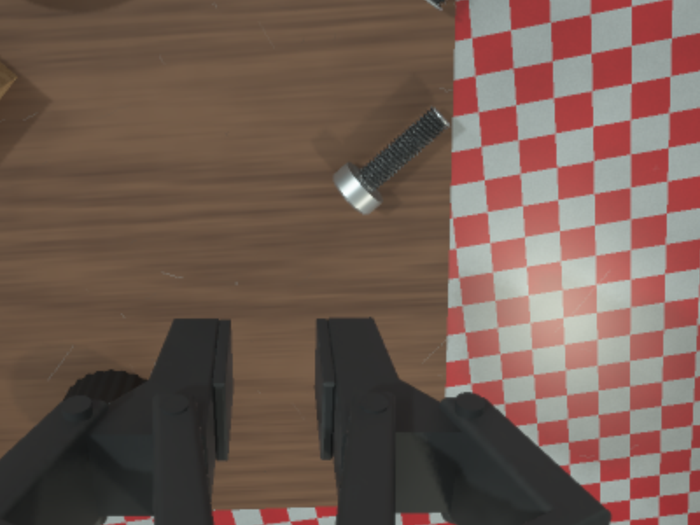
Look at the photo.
Estimate how far the point at (27, 321) lies from the bolt at (387, 163) in the physical scene. I need it in inches. 6.3
Estimate how far the point at (114, 91) lies from the point at (184, 310) in the physical scene. I need it in inches. 3.6
Estimate how far the point at (90, 49) lies from the point at (482, 121) in the physical scene. I need it in inches. 5.5
Estimate how far the point at (681, 49) lies from the point at (336, 223) in the physical scene. I need it in inches. 5.1
The bolt at (387, 163) is how far from the camera? I need it in inches. 10.1
